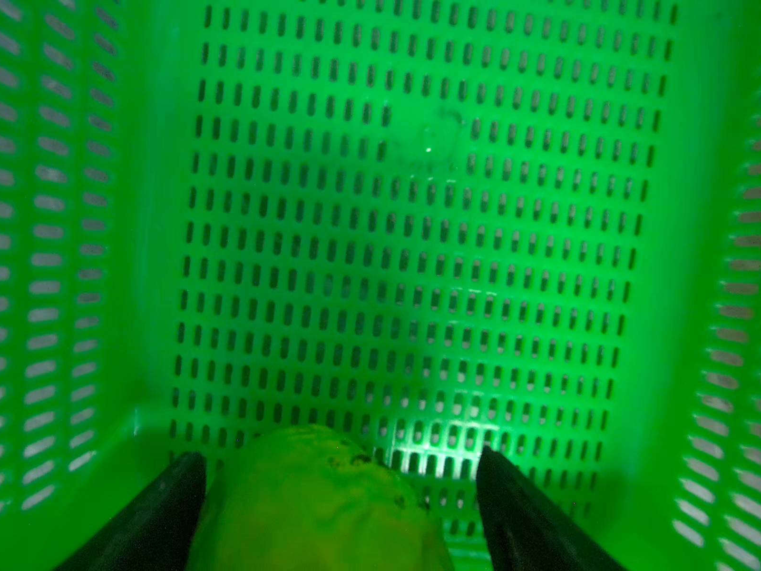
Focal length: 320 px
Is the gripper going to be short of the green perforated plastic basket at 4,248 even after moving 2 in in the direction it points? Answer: no
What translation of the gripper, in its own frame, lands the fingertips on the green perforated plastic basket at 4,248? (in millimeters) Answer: left by 89 mm, up by 59 mm and forward by 16 mm
